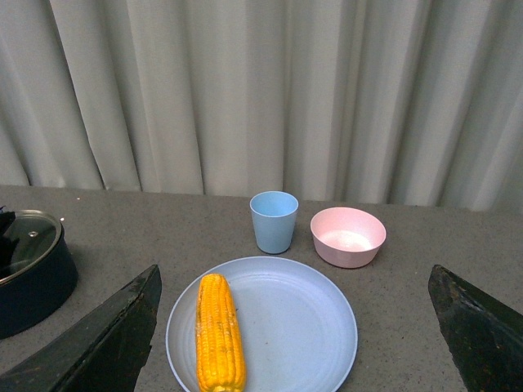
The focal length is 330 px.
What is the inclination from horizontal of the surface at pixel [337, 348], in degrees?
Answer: 27°.
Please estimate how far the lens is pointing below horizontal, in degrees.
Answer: 30°.
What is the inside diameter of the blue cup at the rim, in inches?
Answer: 2.9 inches.
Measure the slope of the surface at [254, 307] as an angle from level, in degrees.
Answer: 1°.
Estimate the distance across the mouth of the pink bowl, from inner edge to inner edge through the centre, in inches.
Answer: 4.3 inches.
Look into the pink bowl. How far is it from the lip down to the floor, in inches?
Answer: 1.7 inches.
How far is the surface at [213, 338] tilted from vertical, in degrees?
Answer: 84°.
